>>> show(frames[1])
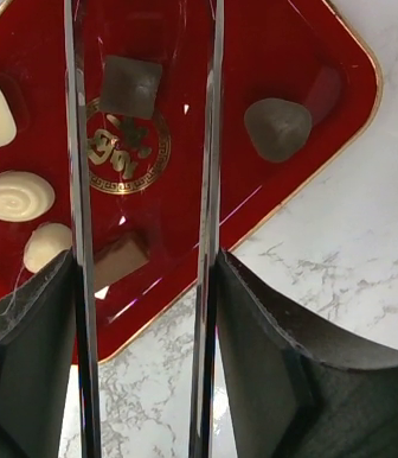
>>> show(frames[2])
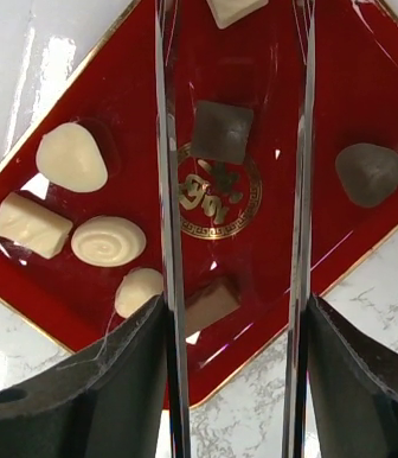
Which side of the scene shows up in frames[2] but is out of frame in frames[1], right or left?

Left.

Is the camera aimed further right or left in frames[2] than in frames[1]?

Left.

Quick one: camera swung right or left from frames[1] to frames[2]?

Left.

